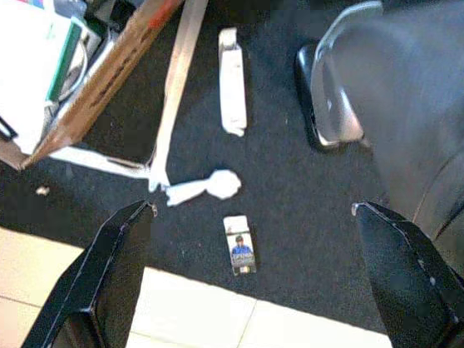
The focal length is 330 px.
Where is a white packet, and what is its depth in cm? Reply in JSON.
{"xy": [230, 81], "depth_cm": 55.8}
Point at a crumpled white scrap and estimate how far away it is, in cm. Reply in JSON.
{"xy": [206, 188], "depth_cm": 62.2}
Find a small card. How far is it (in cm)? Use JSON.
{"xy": [239, 256], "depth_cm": 66.0}
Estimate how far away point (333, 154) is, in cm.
62.3
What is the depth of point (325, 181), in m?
0.638
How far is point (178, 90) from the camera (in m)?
0.592
